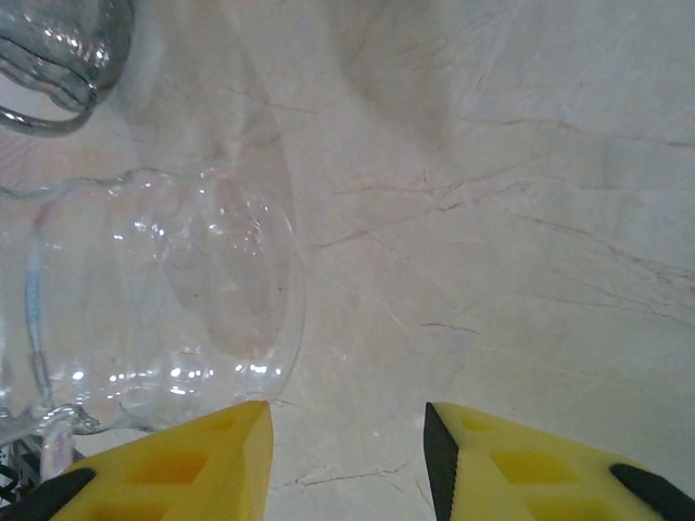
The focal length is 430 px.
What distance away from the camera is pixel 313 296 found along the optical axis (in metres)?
0.160

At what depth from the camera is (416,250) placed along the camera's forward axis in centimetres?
13.0

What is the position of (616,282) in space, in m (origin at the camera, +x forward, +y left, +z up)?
(0.097, -0.062, -0.005)

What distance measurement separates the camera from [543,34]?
10.5 centimetres

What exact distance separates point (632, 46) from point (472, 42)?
1.53 inches

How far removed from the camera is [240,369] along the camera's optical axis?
187 millimetres

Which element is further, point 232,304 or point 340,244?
point 232,304

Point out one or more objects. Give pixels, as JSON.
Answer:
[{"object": "clear glass dripper", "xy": [163, 293]}]

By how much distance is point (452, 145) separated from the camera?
12.2 cm

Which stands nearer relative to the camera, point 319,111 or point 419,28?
point 419,28

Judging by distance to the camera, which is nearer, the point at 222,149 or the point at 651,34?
the point at 651,34

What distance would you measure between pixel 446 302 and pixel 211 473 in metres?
0.082

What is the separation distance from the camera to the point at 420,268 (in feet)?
0.426

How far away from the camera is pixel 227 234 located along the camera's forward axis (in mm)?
192

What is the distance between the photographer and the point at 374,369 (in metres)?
0.142

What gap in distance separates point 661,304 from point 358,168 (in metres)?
0.092

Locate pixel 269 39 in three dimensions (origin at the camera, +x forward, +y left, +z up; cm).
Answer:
(17.2, 2.9, 9.0)

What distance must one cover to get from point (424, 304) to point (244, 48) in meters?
0.136
